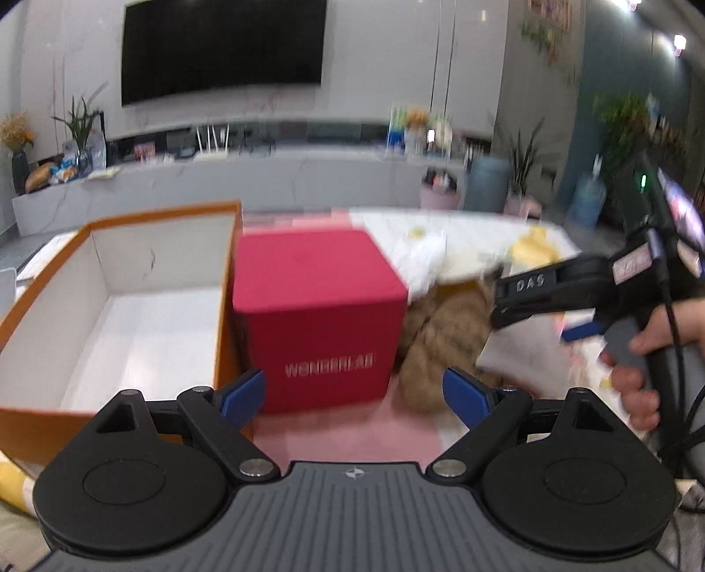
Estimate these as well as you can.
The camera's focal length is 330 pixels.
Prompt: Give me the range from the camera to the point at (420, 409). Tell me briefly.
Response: Around 27.3 cm.

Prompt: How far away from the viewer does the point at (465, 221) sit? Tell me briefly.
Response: Approximately 65.5 cm.

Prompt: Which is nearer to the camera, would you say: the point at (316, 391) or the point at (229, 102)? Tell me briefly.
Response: The point at (316, 391), I think.

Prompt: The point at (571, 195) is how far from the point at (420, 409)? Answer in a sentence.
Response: I get 280.1 cm.

